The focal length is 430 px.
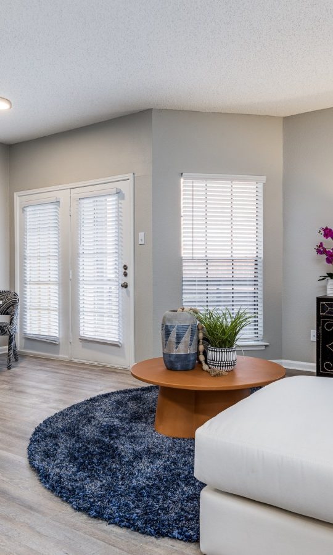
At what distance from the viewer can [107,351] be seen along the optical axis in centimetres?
463

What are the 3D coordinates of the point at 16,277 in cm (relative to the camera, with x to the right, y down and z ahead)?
(-187, 0, 544)

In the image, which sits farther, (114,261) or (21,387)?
(114,261)

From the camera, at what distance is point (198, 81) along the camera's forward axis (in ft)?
12.3

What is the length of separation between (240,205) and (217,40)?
174cm

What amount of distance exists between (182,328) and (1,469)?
117 cm

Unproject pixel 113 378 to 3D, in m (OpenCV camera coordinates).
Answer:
(-0.49, 0.95, 4.05)

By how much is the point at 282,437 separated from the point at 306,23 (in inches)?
107

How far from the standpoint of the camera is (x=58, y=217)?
5.03 metres

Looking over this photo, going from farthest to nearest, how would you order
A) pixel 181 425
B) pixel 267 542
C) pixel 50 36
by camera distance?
1. pixel 50 36
2. pixel 181 425
3. pixel 267 542

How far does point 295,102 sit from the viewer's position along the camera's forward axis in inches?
164

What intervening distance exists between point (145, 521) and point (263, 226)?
339cm

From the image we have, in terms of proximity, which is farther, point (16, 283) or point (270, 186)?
point (16, 283)

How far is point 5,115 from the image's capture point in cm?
450

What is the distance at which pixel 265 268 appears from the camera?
14.9 ft

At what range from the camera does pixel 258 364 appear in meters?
2.76

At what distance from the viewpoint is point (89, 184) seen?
4727 mm

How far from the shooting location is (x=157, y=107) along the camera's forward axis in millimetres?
4273

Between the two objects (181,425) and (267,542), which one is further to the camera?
(181,425)

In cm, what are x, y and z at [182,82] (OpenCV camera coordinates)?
(14, -168, 375)

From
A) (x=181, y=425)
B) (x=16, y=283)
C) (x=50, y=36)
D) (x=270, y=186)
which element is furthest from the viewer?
(x=16, y=283)

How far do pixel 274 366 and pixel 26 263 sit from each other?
12.1 feet

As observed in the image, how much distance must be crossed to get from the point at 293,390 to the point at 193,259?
276 cm
